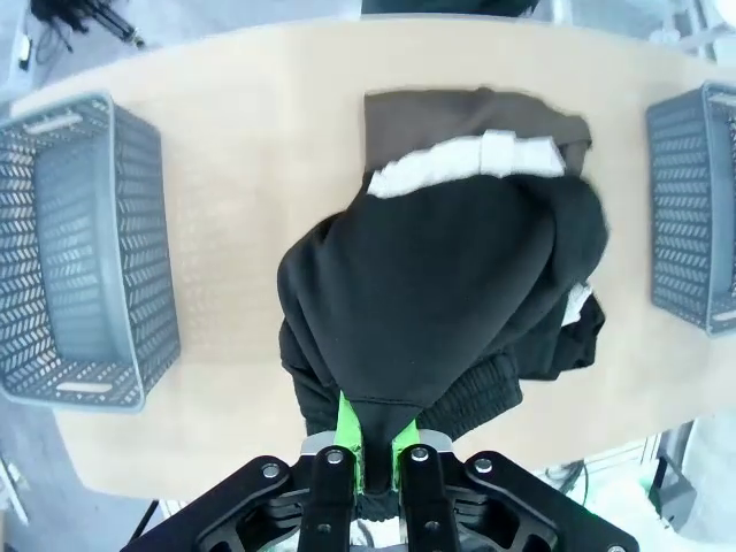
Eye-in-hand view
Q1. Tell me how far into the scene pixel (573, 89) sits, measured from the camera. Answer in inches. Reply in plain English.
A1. It's roughly 17.0 inches from the lens.

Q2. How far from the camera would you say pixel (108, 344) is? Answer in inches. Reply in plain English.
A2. Around 18.0 inches.

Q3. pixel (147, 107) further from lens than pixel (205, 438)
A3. No.

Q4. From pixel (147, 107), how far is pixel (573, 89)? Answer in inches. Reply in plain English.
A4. Approximately 20.3 inches.

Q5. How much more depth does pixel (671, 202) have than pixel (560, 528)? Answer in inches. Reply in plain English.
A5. It's 13.7 inches farther away.

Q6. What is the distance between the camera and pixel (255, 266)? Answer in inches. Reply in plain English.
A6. Maybe 17.9 inches.

